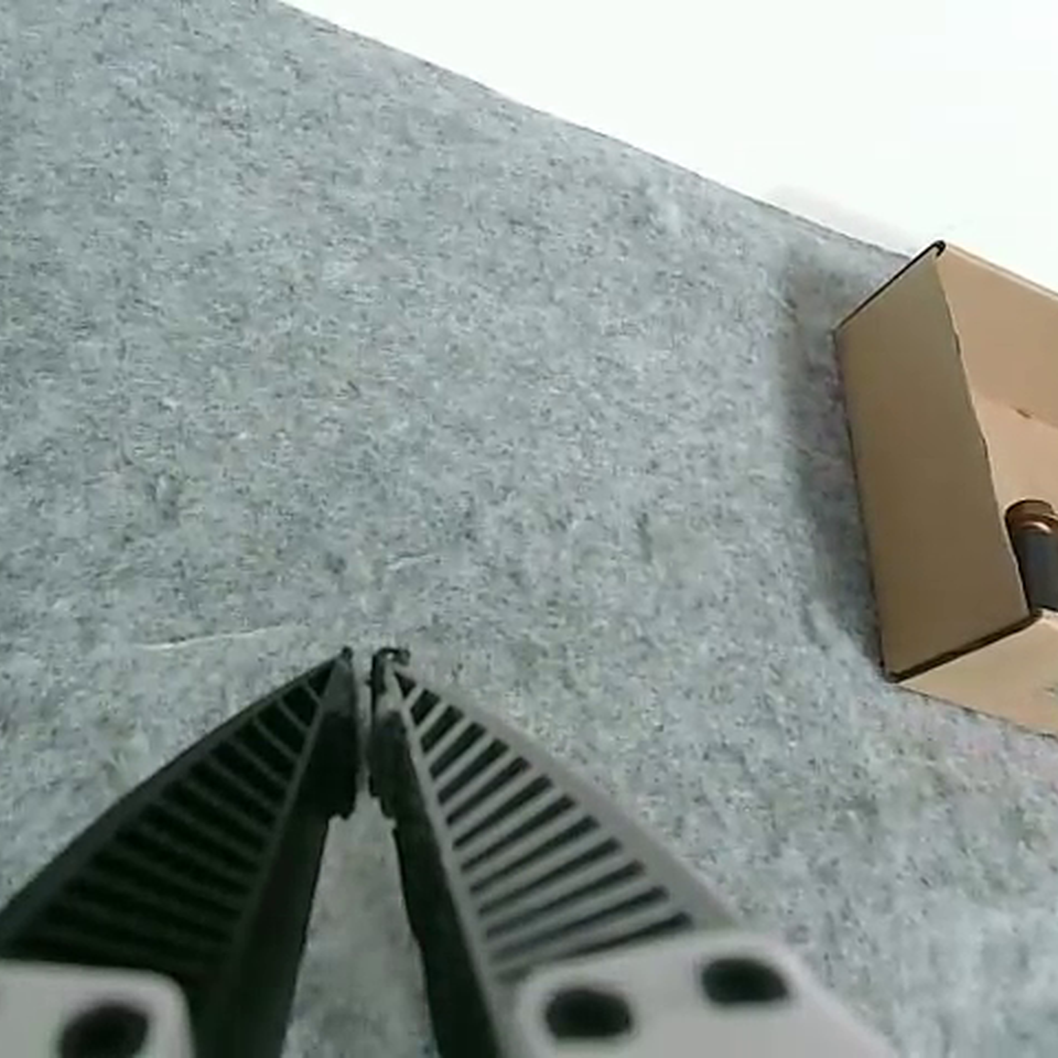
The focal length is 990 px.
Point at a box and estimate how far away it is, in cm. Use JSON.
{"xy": [1012, 380], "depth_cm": 39.2}
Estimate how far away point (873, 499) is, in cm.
33.6
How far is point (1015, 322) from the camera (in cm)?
36.7
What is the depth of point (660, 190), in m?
0.380
